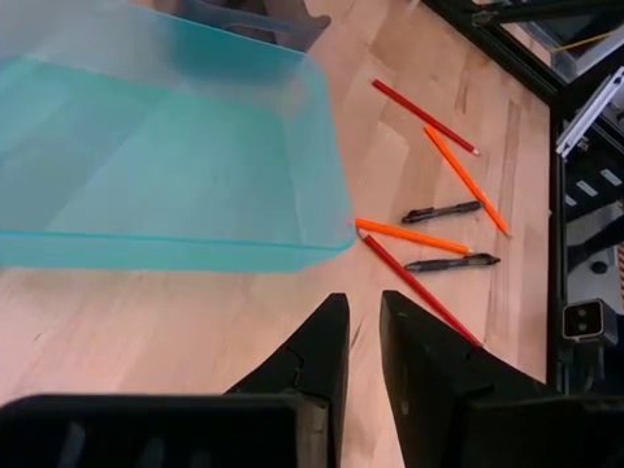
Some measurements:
If you measured straight from point 515,239 to point 540,373 with a ruler, what would you get?
162 mm
Point 542,321 and point 308,211: which is further from the camera?
point 542,321
How much farther than point 239,183 is point 540,373 from the camera?
77 mm
Say the depth of point 307,138.
382 mm
Not the pixel distance, the real one: how far is point 308,211 from point 307,138?
66 mm
I'd like the distance from the camera to point 176,352.
287 mm
Please report the distance between the lens and point 515,239.
518 mm
